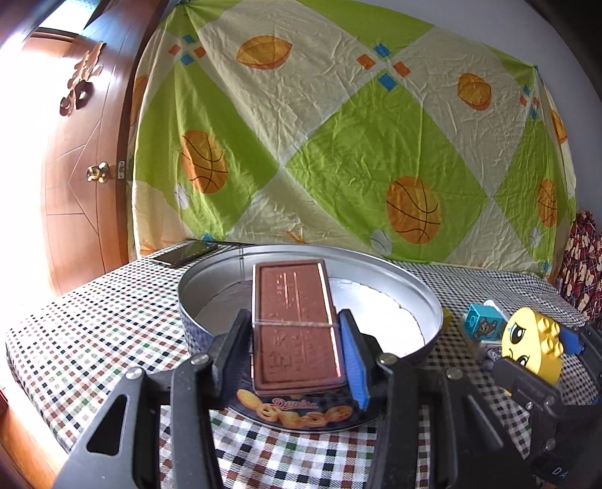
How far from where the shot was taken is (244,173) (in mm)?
505

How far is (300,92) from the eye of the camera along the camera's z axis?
420 mm

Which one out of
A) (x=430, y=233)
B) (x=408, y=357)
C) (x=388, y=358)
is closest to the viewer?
(x=388, y=358)

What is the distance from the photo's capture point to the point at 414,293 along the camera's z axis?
0.821 ft

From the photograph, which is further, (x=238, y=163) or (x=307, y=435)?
(x=238, y=163)

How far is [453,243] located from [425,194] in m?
0.16

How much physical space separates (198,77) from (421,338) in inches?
27.99

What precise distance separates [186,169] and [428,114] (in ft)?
1.99

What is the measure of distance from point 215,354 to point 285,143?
1.597 feet

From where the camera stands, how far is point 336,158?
18.20 inches

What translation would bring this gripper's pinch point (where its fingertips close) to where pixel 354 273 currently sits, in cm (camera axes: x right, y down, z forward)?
(9.3, -1.0, 21.2)

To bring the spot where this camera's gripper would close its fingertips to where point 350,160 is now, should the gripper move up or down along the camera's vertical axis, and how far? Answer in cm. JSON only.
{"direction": "up", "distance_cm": 24.6}

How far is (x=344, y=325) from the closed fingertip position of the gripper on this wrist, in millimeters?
36

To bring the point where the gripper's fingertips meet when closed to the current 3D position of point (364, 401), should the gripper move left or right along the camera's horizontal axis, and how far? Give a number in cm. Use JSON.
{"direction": "right", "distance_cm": 2.5}

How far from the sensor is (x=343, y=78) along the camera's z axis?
39.8 cm

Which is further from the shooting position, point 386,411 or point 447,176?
point 447,176

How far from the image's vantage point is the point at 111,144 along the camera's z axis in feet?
1.50

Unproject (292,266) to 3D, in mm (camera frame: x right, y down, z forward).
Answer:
(-1, 5, 133)

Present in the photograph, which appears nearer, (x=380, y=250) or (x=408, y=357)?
(x=408, y=357)

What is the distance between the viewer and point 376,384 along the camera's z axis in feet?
0.22

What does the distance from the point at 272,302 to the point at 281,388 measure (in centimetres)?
4.4

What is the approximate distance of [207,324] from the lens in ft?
0.78

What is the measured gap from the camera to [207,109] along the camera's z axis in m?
0.45

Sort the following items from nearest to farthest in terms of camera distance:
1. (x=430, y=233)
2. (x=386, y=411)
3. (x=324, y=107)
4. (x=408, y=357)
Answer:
(x=386, y=411) < (x=408, y=357) < (x=324, y=107) < (x=430, y=233)

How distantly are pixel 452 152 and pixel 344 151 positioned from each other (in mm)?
277

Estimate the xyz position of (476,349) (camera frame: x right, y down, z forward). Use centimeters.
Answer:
(21.3, 10.8, 19.0)

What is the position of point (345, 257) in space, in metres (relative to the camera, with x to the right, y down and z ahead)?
(0.078, 0.000, 0.344)
